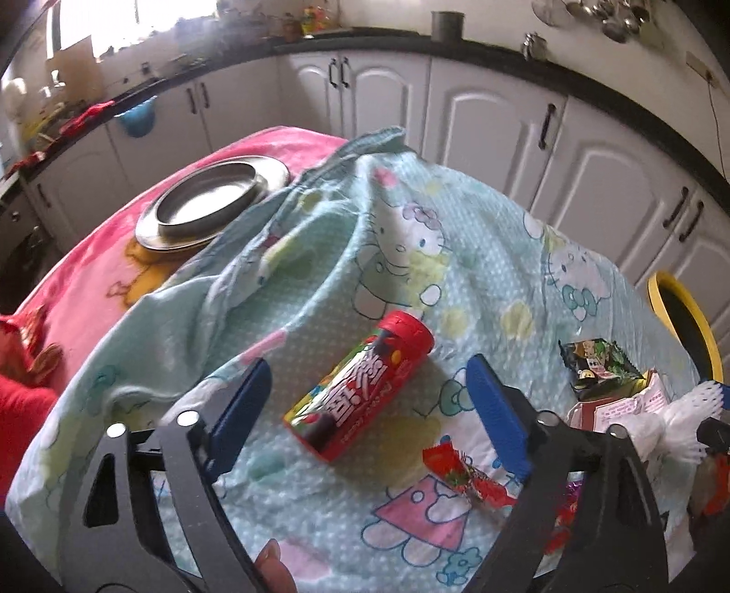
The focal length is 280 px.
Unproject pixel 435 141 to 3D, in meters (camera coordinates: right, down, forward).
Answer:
(0.225, -0.469, 0.777)

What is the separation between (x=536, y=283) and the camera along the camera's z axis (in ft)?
0.692

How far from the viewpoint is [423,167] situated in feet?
1.016

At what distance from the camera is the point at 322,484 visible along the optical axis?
12.2 centimetres

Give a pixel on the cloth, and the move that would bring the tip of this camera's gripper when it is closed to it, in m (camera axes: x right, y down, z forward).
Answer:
[320, 256], offset (-0.035, -0.062, 0.090)

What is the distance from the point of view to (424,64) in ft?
2.006

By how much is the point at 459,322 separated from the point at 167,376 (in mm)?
199

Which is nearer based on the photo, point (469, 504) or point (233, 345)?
point (469, 504)

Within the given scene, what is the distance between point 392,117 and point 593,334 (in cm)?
91.3

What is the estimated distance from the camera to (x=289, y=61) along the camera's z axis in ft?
3.079

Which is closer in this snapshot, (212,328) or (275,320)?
(212,328)

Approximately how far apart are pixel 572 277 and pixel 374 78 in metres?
0.909

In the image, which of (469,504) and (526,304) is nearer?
(469,504)

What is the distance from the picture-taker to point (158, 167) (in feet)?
2.871

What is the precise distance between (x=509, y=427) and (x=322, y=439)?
8.5cm

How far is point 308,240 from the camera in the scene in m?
0.214

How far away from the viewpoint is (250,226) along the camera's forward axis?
0.228 metres

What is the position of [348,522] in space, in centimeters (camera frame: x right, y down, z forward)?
(-0.8, 12.0, 10.9)
